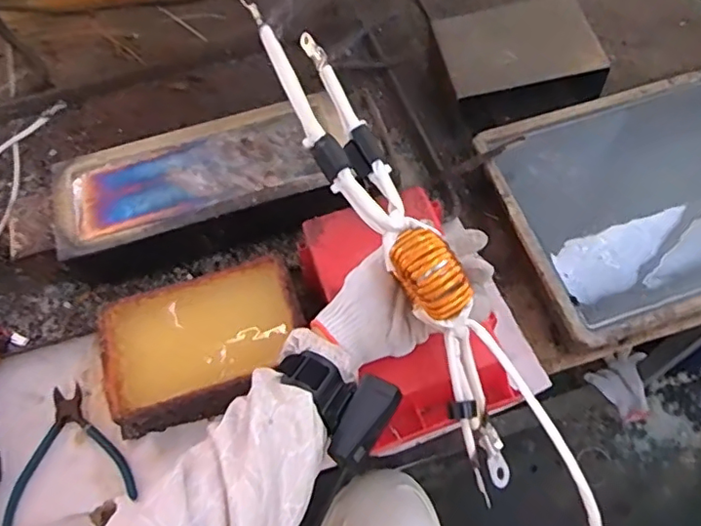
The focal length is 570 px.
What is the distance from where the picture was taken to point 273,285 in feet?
2.012

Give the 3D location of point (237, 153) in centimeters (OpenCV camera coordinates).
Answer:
(-13.5, -13.1, 69.5)

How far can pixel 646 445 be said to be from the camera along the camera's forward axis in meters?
1.341

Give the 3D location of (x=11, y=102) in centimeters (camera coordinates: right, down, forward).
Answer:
(-50.1, -23.6, 87.5)

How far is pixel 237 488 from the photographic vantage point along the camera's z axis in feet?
1.141

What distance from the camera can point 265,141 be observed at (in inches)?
27.54

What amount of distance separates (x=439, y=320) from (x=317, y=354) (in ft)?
0.331

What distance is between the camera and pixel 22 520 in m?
0.578

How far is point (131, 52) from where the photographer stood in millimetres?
942

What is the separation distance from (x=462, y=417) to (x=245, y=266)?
0.305 m

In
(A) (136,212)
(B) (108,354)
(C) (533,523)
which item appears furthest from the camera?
(C) (533,523)

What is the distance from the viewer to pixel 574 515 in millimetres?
1280

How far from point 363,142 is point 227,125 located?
12.18 inches

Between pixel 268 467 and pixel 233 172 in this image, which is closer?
pixel 268 467

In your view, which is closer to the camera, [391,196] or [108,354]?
[391,196]

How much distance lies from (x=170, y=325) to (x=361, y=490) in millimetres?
273

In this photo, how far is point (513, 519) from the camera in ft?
4.365

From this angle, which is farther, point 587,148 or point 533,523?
point 533,523

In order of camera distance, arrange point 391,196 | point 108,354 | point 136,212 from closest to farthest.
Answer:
point 391,196 < point 108,354 < point 136,212

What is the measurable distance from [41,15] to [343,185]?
817mm

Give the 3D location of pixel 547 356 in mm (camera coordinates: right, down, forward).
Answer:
(224, 107, 635)

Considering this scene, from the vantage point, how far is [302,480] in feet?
1.287

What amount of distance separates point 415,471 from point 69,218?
97.2 cm
